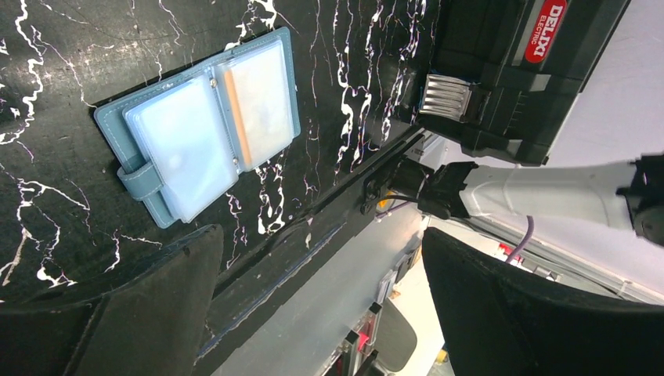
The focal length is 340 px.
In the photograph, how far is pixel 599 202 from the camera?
360 millimetres

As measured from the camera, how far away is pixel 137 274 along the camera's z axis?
89 mm

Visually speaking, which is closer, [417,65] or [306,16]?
[306,16]

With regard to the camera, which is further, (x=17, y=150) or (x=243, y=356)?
(x=243, y=356)

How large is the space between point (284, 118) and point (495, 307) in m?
0.25

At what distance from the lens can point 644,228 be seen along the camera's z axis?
0.33m

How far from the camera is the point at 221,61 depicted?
0.24 meters

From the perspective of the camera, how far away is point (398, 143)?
583 millimetres

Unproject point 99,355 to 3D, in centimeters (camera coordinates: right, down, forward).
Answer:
(-4.7, 3.4, 6.9)

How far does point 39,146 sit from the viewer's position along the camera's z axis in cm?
17.8

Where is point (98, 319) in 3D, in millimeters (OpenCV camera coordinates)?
(-46, 26, 68)

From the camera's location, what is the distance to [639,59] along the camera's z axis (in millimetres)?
538

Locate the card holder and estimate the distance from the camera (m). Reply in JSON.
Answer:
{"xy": [205, 125], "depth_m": 0.240}

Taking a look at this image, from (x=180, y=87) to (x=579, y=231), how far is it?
0.85 m

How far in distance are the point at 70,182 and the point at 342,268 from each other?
48.0 centimetres

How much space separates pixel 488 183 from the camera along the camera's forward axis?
1.547ft

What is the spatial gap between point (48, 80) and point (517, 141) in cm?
55.5
